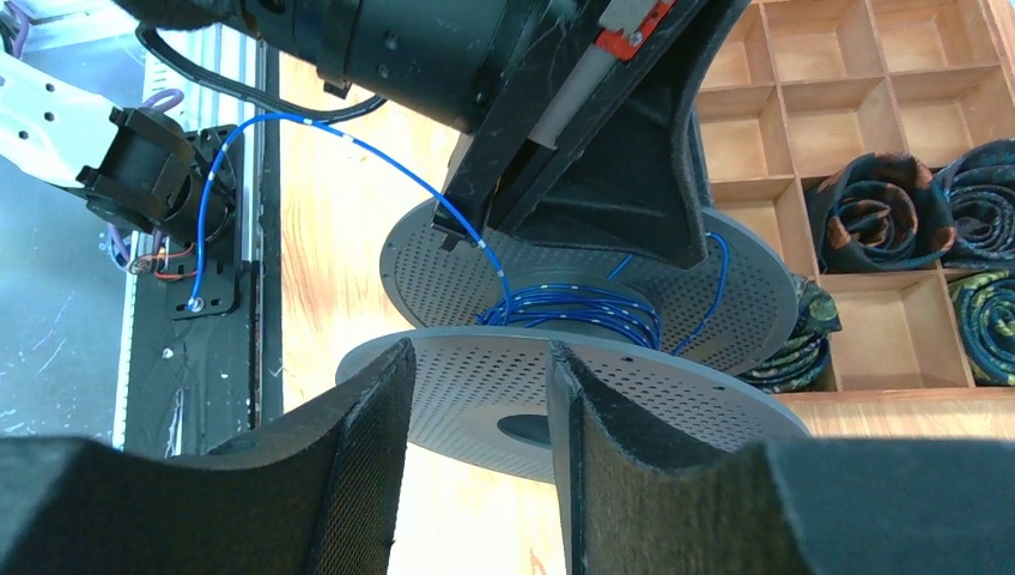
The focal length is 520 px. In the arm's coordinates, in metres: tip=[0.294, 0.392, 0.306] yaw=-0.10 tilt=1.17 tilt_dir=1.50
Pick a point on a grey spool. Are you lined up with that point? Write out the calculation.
Grey spool: pixel (480, 362)
Going straight down, the gripper lands at: (488, 360)
Error right in the picture ≈ -0.004 m
Error up in the picture ≈ 0.001 m
Picture right, in the arm's axes = (cos(yaw), sin(yaw)) = (cos(-0.10), sin(-0.10)) = (0.995, -0.100)
Picture up, in the arm's axes = (-sin(yaw), cos(yaw)) = (0.100, 0.995)
Move = error right * picture right + error up * picture up = -0.004 * (0.995, -0.100) + 0.001 * (0.100, 0.995) = (-0.004, 0.001) m
New position = tip + move = (0.294, 0.392) + (-0.004, 0.001) = (0.290, 0.393) m
Length of the move = sqrt((-0.004)^2 + 0.001^2) = 0.004 m
Lined up (within 0.02 m)? 0.004 < 0.02, so yes
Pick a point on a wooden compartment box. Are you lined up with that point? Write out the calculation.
Wooden compartment box: pixel (844, 78)
Going straight down, the gripper lands at: (488, 360)
Error right in the picture ≈ 0.266 m
Error up in the picture ≈ 0.259 m
Picture right, in the arm's axes = (cos(yaw), sin(yaw)) = (cos(-0.10), sin(-0.10)) = (0.995, -0.100)
Picture up, in the arm's axes = (-sin(yaw), cos(yaw)) = (0.100, 0.995)
Move = error right * picture right + error up * picture up = 0.266 * (0.995, -0.100) + 0.259 * (0.100, 0.995) = (0.291, 0.231) m
New position = tip + move = (0.294, 0.392) + (0.291, 0.231) = (0.585, 0.623) m
Length of the move = sqrt(0.291^2 + 0.231^2) = 0.372 m
Lined up (within 0.02 m)? 0.372 >= 0.02, so no
